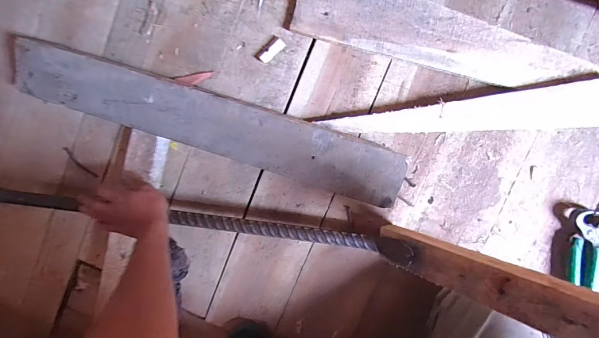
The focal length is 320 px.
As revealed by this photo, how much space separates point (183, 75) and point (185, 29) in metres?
0.08

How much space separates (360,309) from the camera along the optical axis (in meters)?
0.58

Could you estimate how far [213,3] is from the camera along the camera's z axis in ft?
1.83

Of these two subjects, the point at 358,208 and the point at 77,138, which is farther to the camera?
the point at 77,138

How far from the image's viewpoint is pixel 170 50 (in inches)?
22.48

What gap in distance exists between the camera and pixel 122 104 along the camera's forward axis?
0.54 metres

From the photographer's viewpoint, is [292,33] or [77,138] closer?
[292,33]

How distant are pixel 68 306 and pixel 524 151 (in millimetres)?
879

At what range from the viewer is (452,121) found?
1.716 ft

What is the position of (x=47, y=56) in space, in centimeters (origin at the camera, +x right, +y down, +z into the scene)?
(-41.6, -18.6, 53.0)

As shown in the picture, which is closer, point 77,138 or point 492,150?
point 492,150

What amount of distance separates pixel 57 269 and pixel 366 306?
24.77 inches

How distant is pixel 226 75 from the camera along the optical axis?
0.56 m

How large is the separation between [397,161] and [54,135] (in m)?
0.63

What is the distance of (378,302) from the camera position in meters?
0.58

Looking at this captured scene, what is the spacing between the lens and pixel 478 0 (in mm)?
526

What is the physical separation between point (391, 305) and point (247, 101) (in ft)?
1.48

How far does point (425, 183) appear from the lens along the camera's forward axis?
1.794ft

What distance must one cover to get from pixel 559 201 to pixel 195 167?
614mm

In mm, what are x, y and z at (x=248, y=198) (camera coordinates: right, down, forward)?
(-93, 53, 582)

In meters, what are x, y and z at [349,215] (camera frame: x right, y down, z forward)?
(0.087, 0.081, 0.560)
